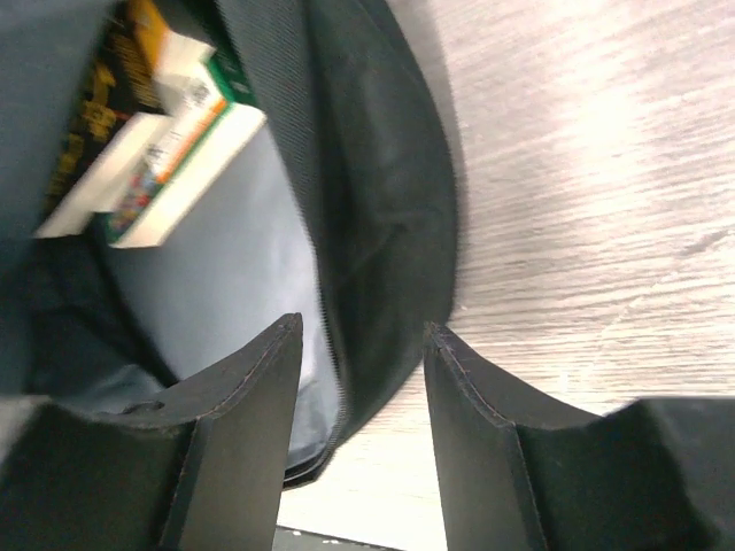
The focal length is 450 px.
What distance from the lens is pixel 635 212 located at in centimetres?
17.3

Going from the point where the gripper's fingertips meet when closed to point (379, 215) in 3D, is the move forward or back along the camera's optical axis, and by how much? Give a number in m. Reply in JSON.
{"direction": "forward", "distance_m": 0.058}

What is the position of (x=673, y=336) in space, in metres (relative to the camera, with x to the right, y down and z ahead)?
(0.117, 0.024, 0.172)

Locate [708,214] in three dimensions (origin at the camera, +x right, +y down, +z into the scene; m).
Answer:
(0.123, -0.022, 0.161)

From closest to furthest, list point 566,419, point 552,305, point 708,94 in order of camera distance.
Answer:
point 566,419
point 708,94
point 552,305

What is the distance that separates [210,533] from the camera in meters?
0.073

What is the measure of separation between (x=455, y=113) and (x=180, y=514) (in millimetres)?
189

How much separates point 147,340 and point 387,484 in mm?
189

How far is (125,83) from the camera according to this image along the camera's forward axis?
8.10 inches

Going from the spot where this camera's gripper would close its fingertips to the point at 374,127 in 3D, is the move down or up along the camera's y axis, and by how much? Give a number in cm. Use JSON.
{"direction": "up", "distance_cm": 8.3}

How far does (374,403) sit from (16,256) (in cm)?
22.8

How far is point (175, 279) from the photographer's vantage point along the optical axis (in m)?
0.293

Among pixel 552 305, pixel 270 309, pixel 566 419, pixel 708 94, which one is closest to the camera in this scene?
pixel 566 419

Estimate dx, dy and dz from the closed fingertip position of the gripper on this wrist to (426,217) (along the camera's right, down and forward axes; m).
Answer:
(0.029, -0.044, 0.056)

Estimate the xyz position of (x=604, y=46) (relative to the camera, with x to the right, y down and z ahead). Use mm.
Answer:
(91, -88, 171)

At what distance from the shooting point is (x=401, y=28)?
21.1 cm

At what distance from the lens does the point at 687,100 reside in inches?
6.31

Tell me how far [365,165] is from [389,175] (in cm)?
1.2

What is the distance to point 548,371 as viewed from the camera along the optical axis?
197 mm

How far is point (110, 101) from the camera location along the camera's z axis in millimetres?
210

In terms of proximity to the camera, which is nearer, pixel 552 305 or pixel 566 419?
pixel 566 419

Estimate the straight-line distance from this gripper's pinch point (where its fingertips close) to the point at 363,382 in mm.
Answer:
68

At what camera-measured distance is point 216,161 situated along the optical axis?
250mm

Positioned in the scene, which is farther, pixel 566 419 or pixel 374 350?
pixel 374 350

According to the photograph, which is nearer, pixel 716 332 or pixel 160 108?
pixel 716 332

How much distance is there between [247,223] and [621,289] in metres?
0.194

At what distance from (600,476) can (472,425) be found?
38 mm
